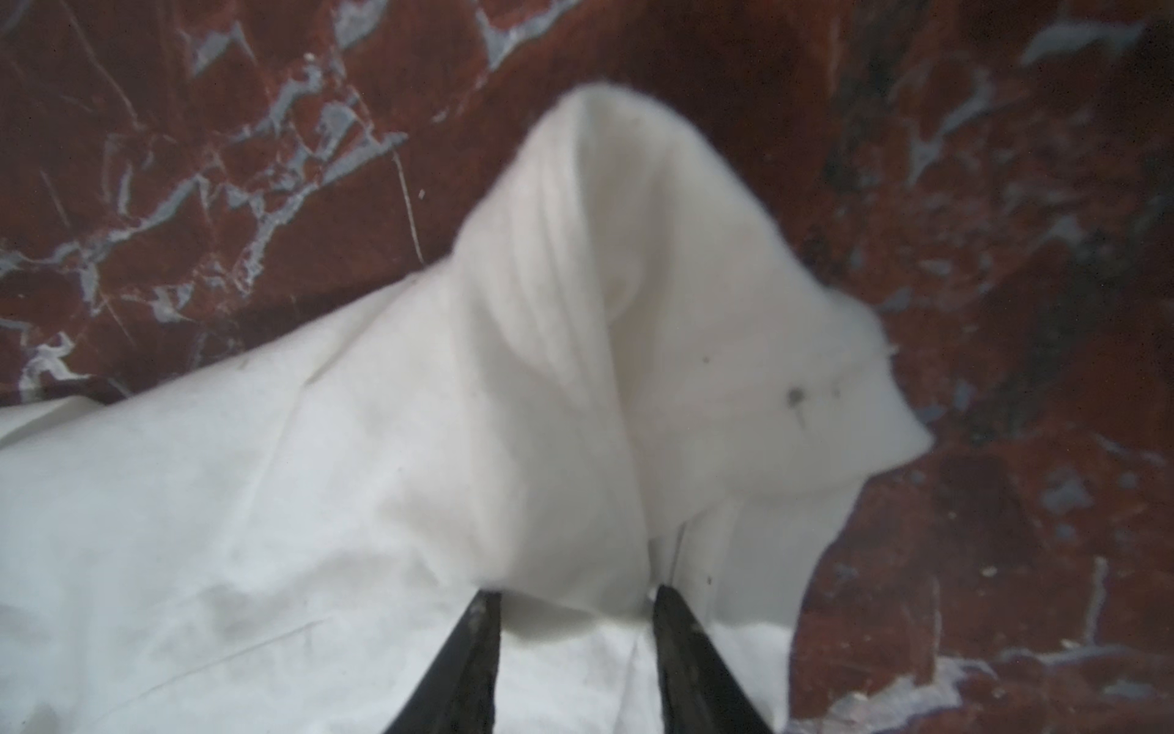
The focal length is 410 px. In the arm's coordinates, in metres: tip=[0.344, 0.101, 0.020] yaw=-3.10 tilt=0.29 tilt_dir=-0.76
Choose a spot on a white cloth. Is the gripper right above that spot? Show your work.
White cloth: at (320, 460)
Going straight down, the gripper lands at: (576, 570)
Error right in the image ~ -0.055 m
Error up in the image ~ 0.031 m
Image right, in the arm's axes = (cos(yaw), sin(yaw)) = (cos(-3.10), sin(-3.10)) = (-0.999, -0.042)
Image up, in the arm's axes = (-sin(yaw), cos(yaw)) = (0.042, -0.999)
Move = error right * image right + error up * image up = -0.055 * (-0.999, -0.042) + 0.031 * (0.042, -0.999) = (0.056, -0.029) m
Goal = tip + move = (0.344, 0.101) + (0.056, -0.029) = (0.400, 0.072) m
Distance to move = sqrt(0.056**2 + (-0.029)**2) = 0.063 m
Lined up (within 0.02 m)? 0.063 >= 0.02, so no
